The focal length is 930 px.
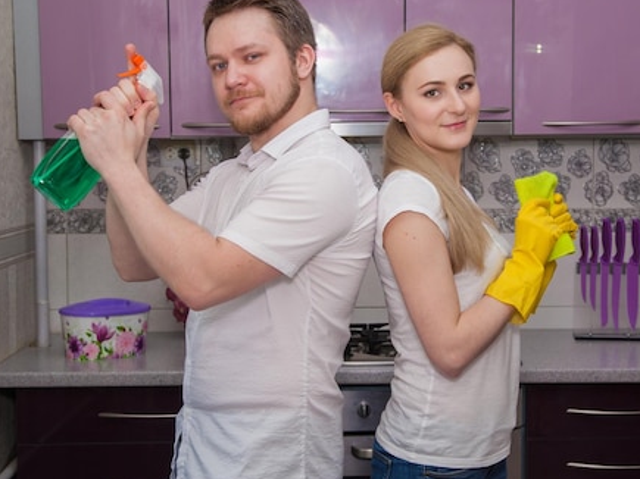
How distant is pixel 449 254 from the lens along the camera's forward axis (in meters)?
1.55

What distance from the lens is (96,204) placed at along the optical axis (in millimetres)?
2800

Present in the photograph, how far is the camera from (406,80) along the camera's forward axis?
1633 mm

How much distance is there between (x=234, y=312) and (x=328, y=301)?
0.47 ft

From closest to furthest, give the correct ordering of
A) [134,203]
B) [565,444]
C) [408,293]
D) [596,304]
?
[134,203]
[408,293]
[565,444]
[596,304]

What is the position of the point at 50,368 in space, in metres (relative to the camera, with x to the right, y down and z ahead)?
(-0.66, 0.31, 2.32)

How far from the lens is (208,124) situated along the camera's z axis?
242cm

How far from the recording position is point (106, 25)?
95.3 inches

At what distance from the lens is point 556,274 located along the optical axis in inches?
109

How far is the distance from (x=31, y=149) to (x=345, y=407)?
1.18m

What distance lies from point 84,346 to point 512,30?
137cm

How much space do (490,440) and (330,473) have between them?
0.99ft

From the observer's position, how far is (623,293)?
2.71 meters

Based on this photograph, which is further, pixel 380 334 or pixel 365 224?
pixel 380 334

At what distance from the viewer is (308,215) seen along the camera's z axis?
4.32 feet

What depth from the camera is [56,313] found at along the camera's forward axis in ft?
9.25

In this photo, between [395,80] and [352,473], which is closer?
[395,80]

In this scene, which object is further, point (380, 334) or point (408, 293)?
point (380, 334)

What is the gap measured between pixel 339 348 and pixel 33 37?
1.45m

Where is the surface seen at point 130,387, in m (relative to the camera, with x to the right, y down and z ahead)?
(-0.45, 0.35, 2.23)

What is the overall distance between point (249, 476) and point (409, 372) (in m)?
0.34

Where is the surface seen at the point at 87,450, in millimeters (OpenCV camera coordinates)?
(-549, 499, 2242)

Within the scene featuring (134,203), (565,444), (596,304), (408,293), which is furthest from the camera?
(596,304)
